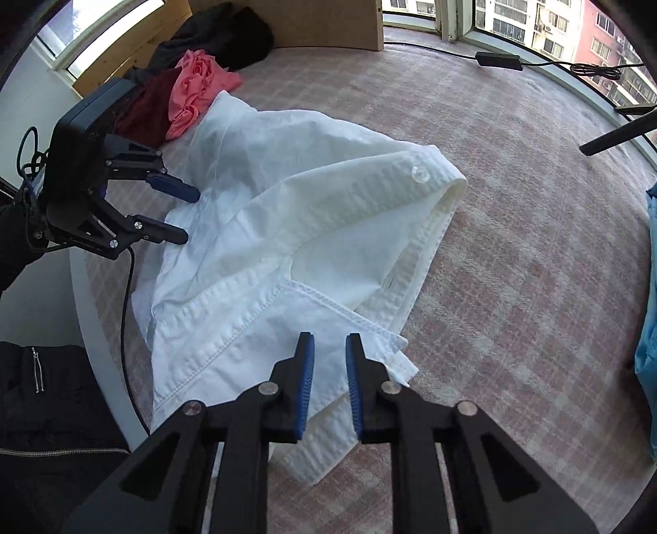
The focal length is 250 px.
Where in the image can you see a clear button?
(419, 175)

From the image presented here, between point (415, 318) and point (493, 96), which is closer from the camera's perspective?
point (415, 318)

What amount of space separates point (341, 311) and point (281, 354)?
1.60 inches

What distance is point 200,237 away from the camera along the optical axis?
0.195 metres

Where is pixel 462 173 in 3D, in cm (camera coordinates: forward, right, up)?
(17.0, 10.6, 8.2)

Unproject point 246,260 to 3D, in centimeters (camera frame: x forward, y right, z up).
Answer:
(16.4, -5.6, 1.0)

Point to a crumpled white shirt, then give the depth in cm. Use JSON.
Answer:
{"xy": [287, 205], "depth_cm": 16.0}

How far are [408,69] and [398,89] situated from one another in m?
0.059

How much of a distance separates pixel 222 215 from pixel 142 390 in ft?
0.655

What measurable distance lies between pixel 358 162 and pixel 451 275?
9.3 cm

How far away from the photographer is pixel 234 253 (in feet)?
0.535

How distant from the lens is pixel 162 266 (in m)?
0.195

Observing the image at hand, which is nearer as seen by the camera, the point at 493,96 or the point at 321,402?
the point at 321,402

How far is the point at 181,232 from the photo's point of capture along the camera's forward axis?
0.649 feet

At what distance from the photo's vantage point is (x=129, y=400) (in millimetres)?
192

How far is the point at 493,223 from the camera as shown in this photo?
0.502ft

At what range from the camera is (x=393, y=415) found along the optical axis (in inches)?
2.70

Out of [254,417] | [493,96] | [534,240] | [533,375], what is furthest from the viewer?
[493,96]

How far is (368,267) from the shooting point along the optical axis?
5.98 inches
